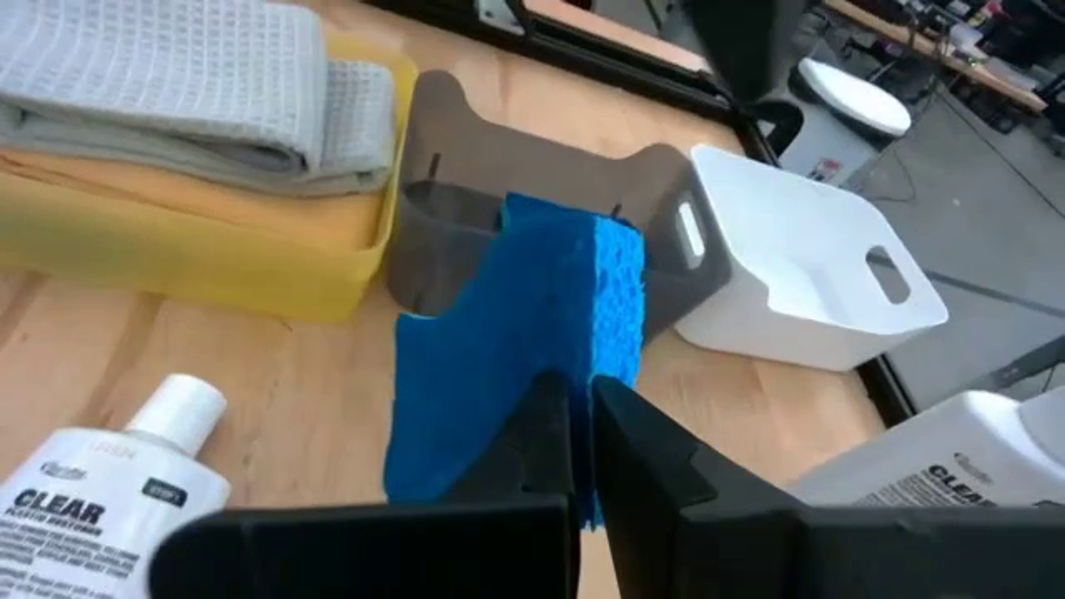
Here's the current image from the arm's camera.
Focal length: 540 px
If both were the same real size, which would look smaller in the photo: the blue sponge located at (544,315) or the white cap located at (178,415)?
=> The white cap
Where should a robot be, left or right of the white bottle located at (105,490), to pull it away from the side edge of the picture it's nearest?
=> Right
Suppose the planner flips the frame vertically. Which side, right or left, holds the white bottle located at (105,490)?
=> Left
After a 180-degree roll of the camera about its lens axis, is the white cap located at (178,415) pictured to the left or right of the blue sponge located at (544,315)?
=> Right
